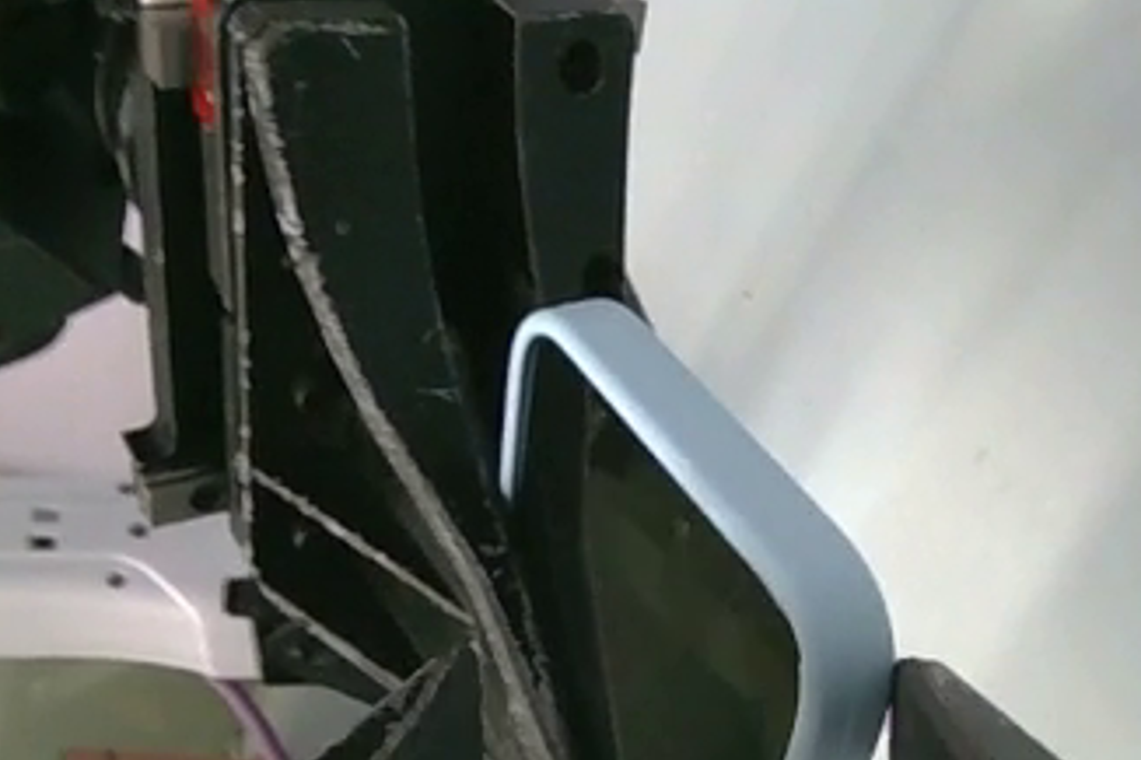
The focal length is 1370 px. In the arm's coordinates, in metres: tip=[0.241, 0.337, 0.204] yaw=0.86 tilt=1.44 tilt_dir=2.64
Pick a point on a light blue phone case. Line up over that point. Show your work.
Light blue phone case: pixel (757, 506)
Spot straight below the gripper: (741, 689)
Gap right in the image ≈ 0.013 m
Gap up in the image ≈ 0.016 m
Image right, in the arm's axes = (cos(yaw), sin(yaw)) = (cos(0.86), sin(0.86)) = (0.652, 0.758)
Image up, in the arm's axes = (-sin(yaw), cos(yaw)) = (-0.758, 0.652)
Move = gap right × image right + gap up × image up = 0.013 × (0.652, 0.758) + 0.016 × (-0.758, 0.652) = (-0.004, 0.020) m
Target = tip + move = (0.241, 0.337) + (-0.004, 0.020) = (0.237, 0.357) m
Distance to move = √((-0.004)² + 0.020²) = 0.02040 m
Already lined up (within 0.02 m)? 0.02040 ≥ 0.02, so no
